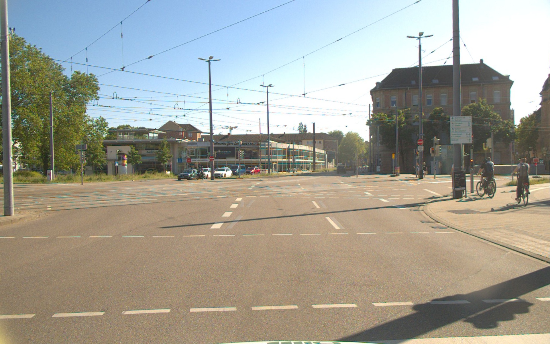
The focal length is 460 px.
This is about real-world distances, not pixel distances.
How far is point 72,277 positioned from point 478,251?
23.3 feet

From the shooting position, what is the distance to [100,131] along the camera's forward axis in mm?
77328

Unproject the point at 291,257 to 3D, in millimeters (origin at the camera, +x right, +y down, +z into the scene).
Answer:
(211, 1463, 8010)

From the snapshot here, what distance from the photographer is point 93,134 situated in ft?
247

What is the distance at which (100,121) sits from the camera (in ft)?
259

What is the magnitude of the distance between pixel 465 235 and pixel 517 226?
6.70ft

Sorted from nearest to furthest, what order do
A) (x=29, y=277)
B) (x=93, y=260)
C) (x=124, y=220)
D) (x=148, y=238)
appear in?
(x=29, y=277) < (x=93, y=260) < (x=148, y=238) < (x=124, y=220)

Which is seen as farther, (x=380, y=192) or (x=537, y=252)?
(x=380, y=192)

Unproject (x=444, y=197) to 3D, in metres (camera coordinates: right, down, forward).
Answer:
(8.20, 1.32, 22.98)

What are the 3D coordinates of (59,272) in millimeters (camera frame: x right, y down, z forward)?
(-3297, 1471, 6927)

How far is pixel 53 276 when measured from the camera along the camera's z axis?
6499mm

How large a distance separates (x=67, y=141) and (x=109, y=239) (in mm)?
66080

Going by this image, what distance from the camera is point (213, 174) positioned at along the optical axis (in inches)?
2160

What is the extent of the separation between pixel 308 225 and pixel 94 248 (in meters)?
5.80

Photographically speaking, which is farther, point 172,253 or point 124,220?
point 124,220

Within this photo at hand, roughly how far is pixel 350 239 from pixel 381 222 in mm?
3616

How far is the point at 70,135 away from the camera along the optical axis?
7000cm

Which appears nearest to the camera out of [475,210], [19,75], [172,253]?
[172,253]

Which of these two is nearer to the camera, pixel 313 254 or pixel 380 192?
pixel 313 254

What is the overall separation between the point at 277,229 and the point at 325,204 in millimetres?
7435

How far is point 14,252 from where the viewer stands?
856 centimetres

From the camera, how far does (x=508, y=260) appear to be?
8025 millimetres

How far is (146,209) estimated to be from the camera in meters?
17.1
